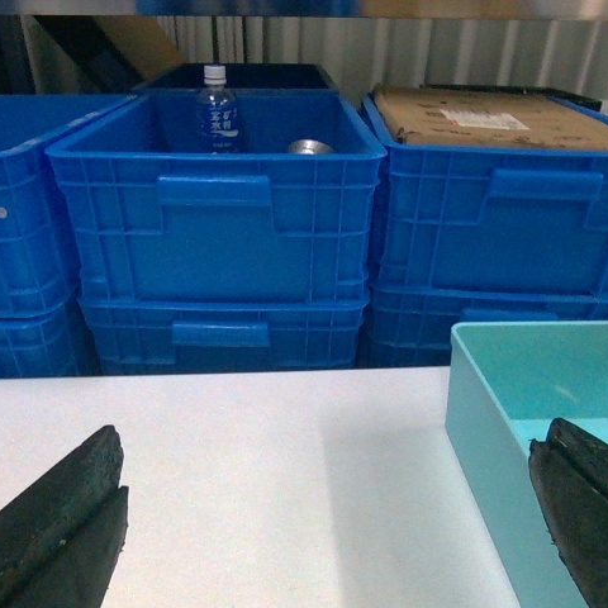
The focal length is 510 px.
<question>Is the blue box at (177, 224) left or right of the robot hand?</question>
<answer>Left for the blue box at (177, 224).</answer>
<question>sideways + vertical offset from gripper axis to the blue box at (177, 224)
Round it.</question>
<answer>Move 11cm to the left and 10cm down.</answer>
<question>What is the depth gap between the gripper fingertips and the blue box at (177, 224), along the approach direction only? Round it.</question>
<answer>The blue box at (177, 224) is 40cm ahead.</answer>
